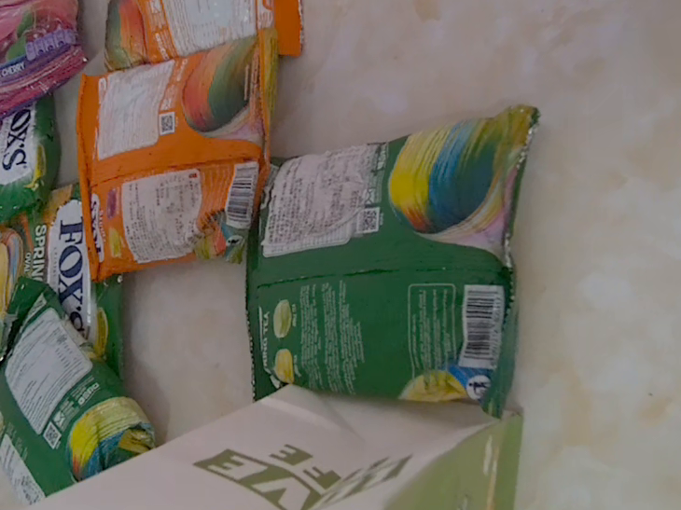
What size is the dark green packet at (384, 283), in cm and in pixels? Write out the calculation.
Physical span ≈ 11.5 cm
Edge pixels: (376, 396), (396, 140)
Span in the image = √((396 - 376)² + (396 - 140)²) = 257 px
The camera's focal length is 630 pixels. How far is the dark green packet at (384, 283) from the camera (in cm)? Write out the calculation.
Depth = focal length × physical span / span in the image = 630 × 11.5 / 257 = 28.2 cm
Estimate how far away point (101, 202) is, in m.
0.408
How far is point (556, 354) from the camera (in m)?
0.288
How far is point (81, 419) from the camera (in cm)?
39.0
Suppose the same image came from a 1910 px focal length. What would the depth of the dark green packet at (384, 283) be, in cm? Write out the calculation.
Depth = focal length × physical span / span in the image = 1910 × 11.5 / 257 = 85.5 cm
